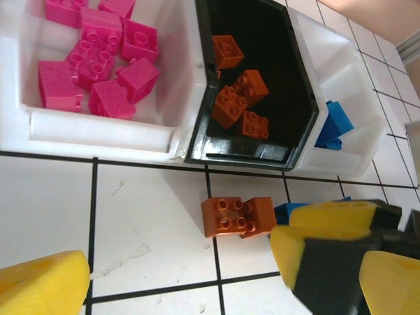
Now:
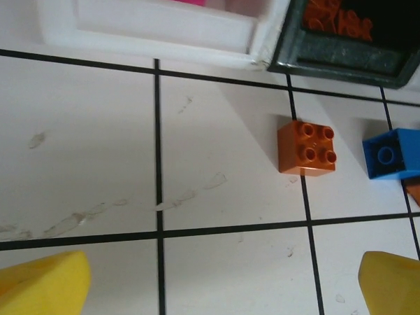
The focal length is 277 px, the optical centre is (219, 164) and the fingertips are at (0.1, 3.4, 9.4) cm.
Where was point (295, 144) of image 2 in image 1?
[213, 216]
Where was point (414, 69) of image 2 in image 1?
[297, 158]
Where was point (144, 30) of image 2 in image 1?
[86, 139]
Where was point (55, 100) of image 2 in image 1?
[7, 188]
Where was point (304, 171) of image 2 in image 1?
[216, 238]
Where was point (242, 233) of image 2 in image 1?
[161, 295]
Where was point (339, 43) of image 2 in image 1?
[238, 142]
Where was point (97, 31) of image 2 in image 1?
[47, 140]
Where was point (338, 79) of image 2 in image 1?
[241, 166]
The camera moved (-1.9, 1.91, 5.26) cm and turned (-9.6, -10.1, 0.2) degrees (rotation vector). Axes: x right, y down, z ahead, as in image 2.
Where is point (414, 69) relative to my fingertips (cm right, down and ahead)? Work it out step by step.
In image 1: (297, 158)
Lens distortion: small
Corrected for the turn = (297, 158) rotated by (9.6, 10.1, -0.2) degrees = (355, 108)
Disparity in x = 355 - 414 = -59 px
Pixels from centre = 355 - 219 = 136 px
Depth = (focal length × move right - pixels from centre × move ahead) / disparity = (277 × (-1.9) - 136 × 5.26) / (-59) = (-526.3 - 715.36) / (-59) = -1241.66 / (-59) = 21.0 cm
Right of the camera ≈ 15.0 cm
Down from the camera ≈ -7.2 cm
From the fingertips = (right, down, depth) - fingertips = (15.0, -7.2, 21.0) - (0.1, 3.4, 9.4) = (14.9, -10.6, 11.6) cm
Between the fingers? no
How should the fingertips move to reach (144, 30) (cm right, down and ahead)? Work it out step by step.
In image 1: (86, 139)
Lens distortion: small
Corrected for the turn = (86, 139) rotated by (9.6, 10.1, -0.2) degrees = (139, 95)
Disparity in y = 95 - 30 = 65 px
Pixels from centre = 95 - 164 = -69 px
Depth = (focal length × move down - pixels from centre × move ahead) / disparity = (277 × 1.91 - (-69) × 5.26) / 65 = (529.07 - (-362.94)) / 65 = 892.01 / 65 = 13.7 cm
Right of the camera = (x - centre x) × depth / focal length = (144 - 219) × 13.7 / 277 = -3.7 cm
Down from the camera = (y - centre y) × depth / focal length = (30 - 164) × 13.7 / 277 = -6.6 cm
From the fingertips = (right, down, depth) - fingertips = (-3.7, -6.6, 13.7) - (0.1, 3.4, 9.4) = (-3.8, -10.0, 4.3) cm
Between the fingers? no
